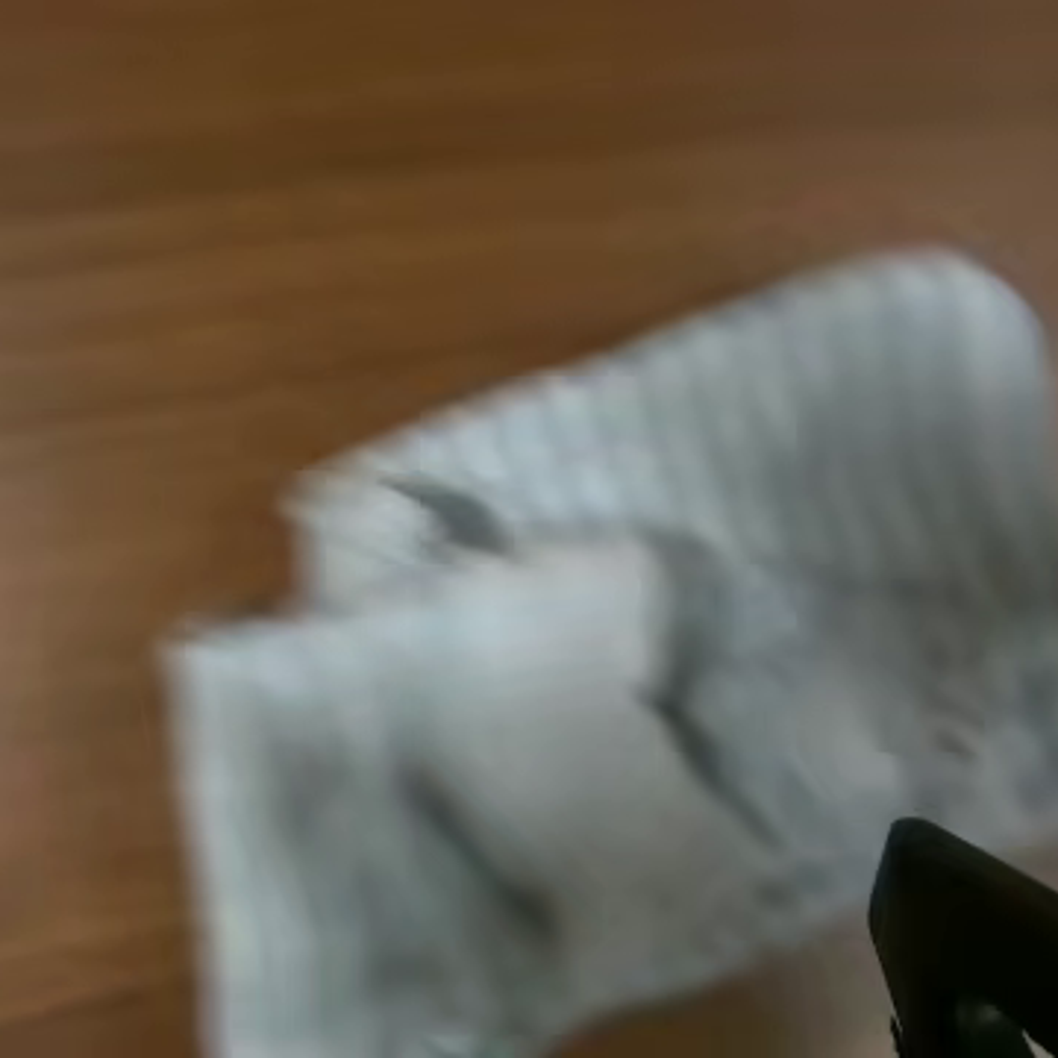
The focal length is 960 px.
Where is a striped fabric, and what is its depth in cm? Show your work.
Position in the image: (709, 621)
Endpoints: (512, 387), (731, 970)
Size in pixels = sqrt((731 - 512)^2 + (970 - 387)^2) = 623 px
Physical size: about 13.3 cm
Distance = focal length * physical size / size in pixels = 960 * 13.3 / 623 = 20.5 cm
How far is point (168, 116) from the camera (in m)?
0.19
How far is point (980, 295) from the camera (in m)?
0.21
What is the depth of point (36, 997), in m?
0.18
